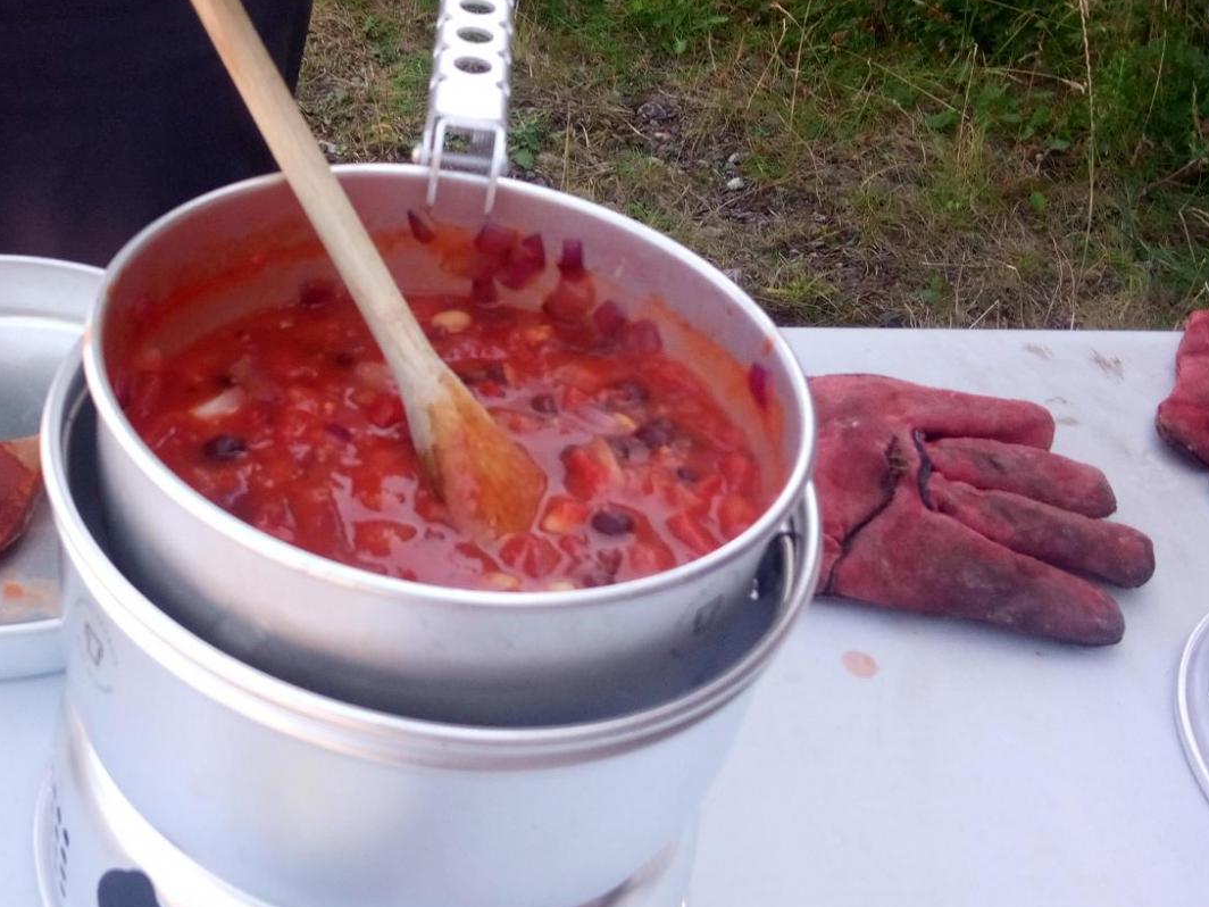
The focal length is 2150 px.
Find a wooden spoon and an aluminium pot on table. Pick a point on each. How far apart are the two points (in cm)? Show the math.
Wooden spoon: pixel (420, 373), depth ≈ 67.1 cm
Aluminium pot on table: pixel (377, 607), depth ≈ 56.0 cm
Offset in the image plane ≈ 6.6 cm
Depth offset = 67.1 - 56.0 = 11.1 cm
Straight-line distance = √(offset in the image plane² + depth offset²) = √(6.6² + 11.1²) = 12.9 cm
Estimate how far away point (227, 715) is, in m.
0.591
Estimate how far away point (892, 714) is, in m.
0.847
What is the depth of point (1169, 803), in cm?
82.1
